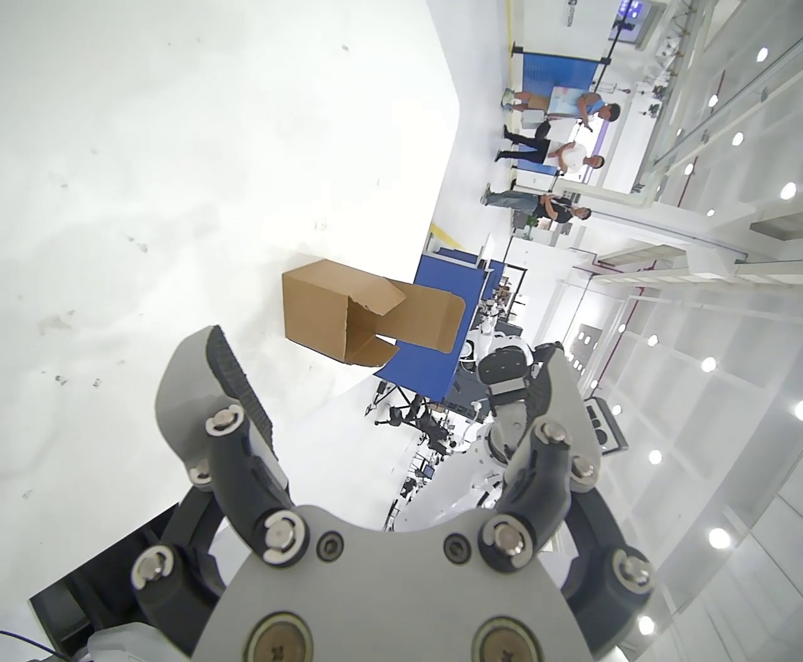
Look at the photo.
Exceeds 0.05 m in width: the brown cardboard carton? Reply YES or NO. YES
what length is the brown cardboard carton 0.206 m
